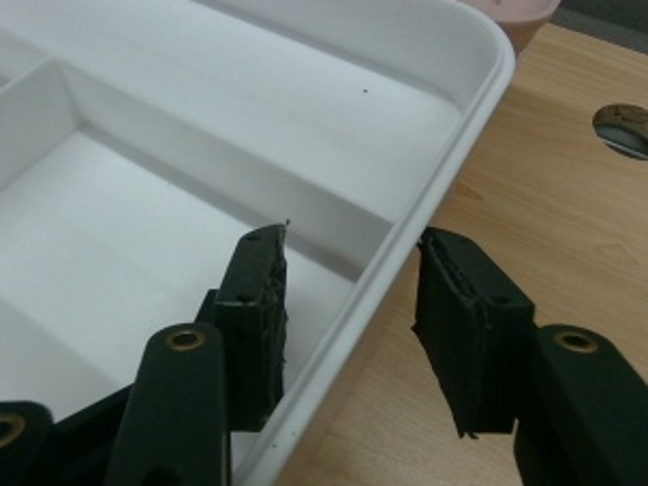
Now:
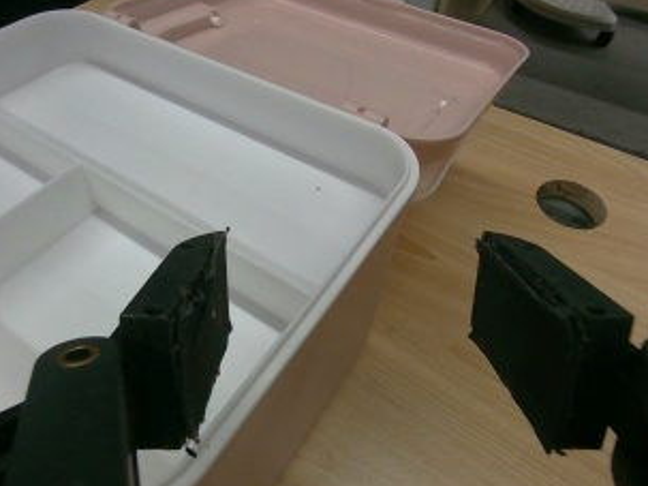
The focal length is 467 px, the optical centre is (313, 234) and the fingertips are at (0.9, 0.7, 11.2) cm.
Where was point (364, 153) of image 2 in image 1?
[433, 41]
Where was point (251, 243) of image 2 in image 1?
[293, 165]
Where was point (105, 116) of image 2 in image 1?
[82, 10]
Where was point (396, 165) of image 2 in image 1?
[482, 55]
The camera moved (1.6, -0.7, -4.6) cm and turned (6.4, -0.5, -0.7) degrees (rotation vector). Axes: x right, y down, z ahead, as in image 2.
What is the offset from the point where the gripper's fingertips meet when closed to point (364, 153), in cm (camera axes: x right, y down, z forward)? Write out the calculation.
In image 1: (433, 41)
Lens distortion: small
Corrected for the turn = (433, 41) rotated by (-6.4, 0.5, 0.7) degrees = (435, 101)
Parallax in x = 435 - 364 = 71 px
Pixels from centre = 435 - 313 = 122 px
Depth = (focal length · move right - pixels from centre · move ahead) / parallax = (467 · 1.6 - 122 · (-4.6)) / 71 = (747.2 - (-561.2)) / 71 = 1308.4 / 71 = 18.4 cm
Right of the camera = (x - centre x) · depth / focal length = (364 - 313) · 18.4 / 467 = 2.0 cm
Down from the camera = (y - centre y) · depth / focal length = (153 - 234) · 18.4 / 467 = -3.2 cm
Offset = (right, down, depth) - fingertips = (2.0, -3.2, 18.4) - (0.9, 0.7, 11.2) = (1.1, -3.9, 7.2) cm
Between the fingers? no
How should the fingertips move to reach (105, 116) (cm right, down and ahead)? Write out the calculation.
In image 1: (82, 10)
Lens distortion: small
Corrected for the turn = (82, 10) rotated by (-6.4, 0.5, 0.7) degrees = (100, 69)
Parallax in y = 69 - 116 = -47 px
Pixels from centre = 69 - 234 = -165 px
Depth = (focal length · move down - pixels from centre · move ahead) / parallax = (467 · (-0.7) - (-165) · (-4.6)) / (-47) = (-326.9 - 759) / (-47) = -1085.9 / (-47) = 23.1 cm
Right of the camera = (x - centre x) · depth / focal length = (105 - 313) · 23.1 / 467 = -10.3 cm
Down from the camera = (y - centre y) · depth / focal length = (116 - 234) · 23.1 / 467 = -5.8 cm
Offset = (right, down, depth) - fingertips = (-10.3, -5.8, 23.1) - (0.9, 0.7, 11.2) = (-11.2, -6.5, 11.9) cm
Between the fingers? no
